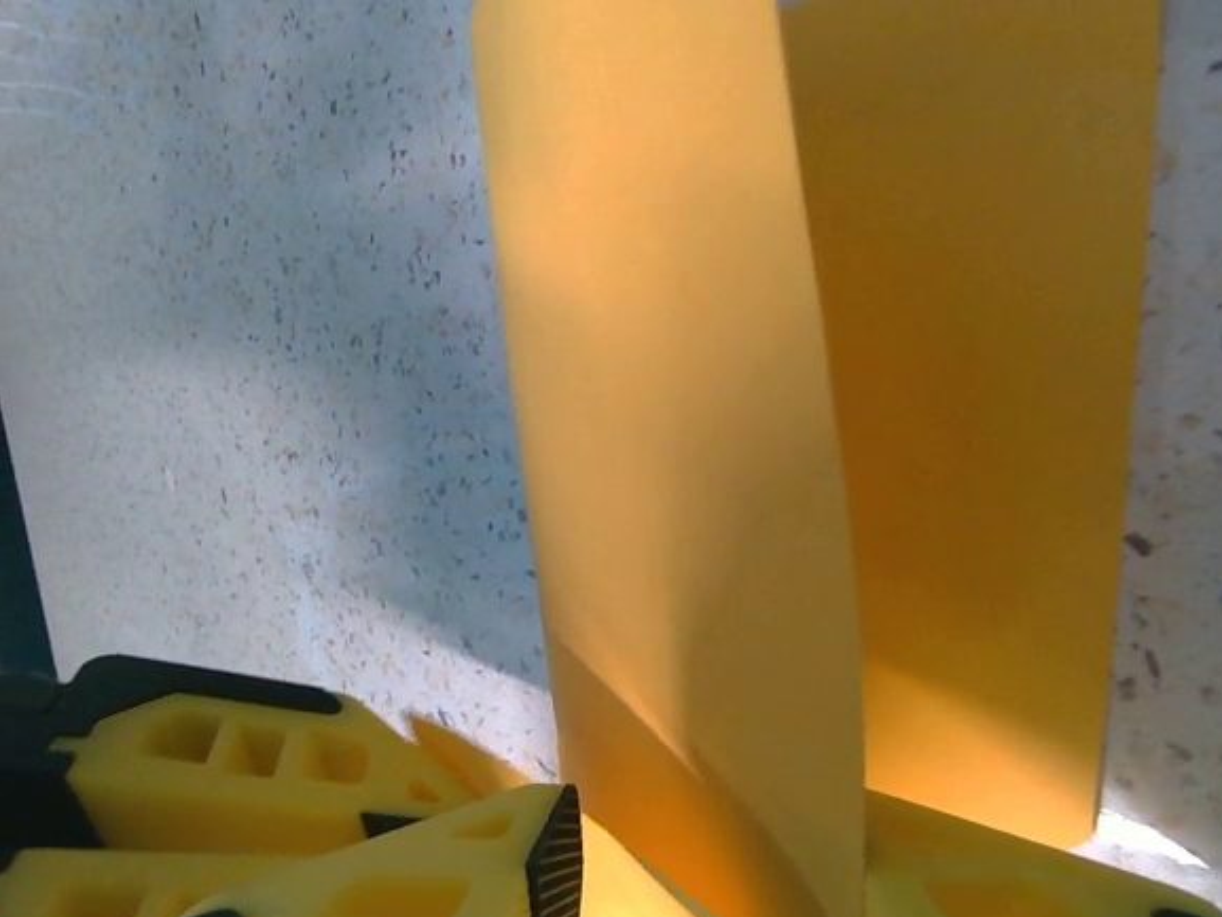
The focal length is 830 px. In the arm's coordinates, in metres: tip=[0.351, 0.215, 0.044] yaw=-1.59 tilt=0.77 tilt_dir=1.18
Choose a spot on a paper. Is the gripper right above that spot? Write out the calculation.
Paper: at (676, 424)
Going straight down, the gripper lands at: (722, 804)
Offset right in the image ≈ -0.007 m
Offset up in the image ≈ 0.044 m
Image right, in the arm's axes = (cos(yaw), sin(yaw)) = (cos(-1.59), sin(-1.59)) = (-0.019, -1.000)
Image up, in the arm's axes = (-sin(yaw), cos(yaw)) = (1.000, -0.019)
Move = offset right × image right + offset up × image up = -0.007 × (-0.019, -1.000) + 0.044 × (1.000, -0.019) = (0.044, 0.006) m
Goal = tip + move = (0.351, 0.215) + (0.044, 0.006) = (0.395, 0.221) m
Length of the move = √(0.044² + 0.006²) = 0.044 m
Lined up (within 0.02 m)? 0.044 ≥ 0.02, so no
